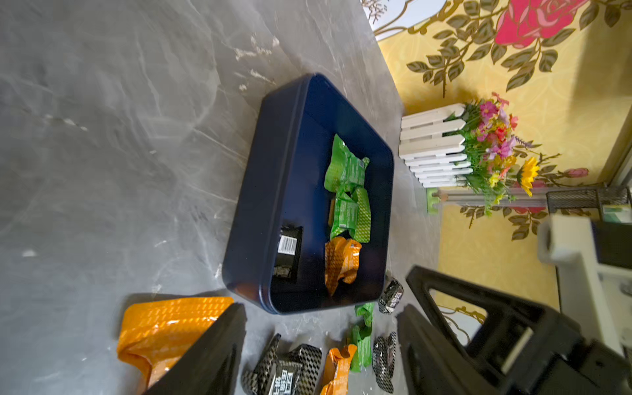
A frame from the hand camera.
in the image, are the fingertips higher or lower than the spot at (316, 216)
In the image, the fingertips appear lower than the spot at (316, 216).
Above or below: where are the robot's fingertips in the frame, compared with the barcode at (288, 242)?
The robot's fingertips appear below the barcode at (288, 242) in the frame.
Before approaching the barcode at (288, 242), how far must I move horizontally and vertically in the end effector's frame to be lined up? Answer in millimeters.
To line the gripper up with the barcode at (288, 242) in its own frame, it should move 28 mm to the left and 48 mm down.
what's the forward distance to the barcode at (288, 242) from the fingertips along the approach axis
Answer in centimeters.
Roughly 10.7 cm ahead of the tips.
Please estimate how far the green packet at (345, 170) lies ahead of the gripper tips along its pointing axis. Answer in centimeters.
About 21.4 cm.
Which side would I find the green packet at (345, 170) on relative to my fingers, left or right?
That's right.
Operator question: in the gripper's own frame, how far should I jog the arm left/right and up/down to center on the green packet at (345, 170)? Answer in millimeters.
The gripper should go 38 mm to the right and 22 mm down.
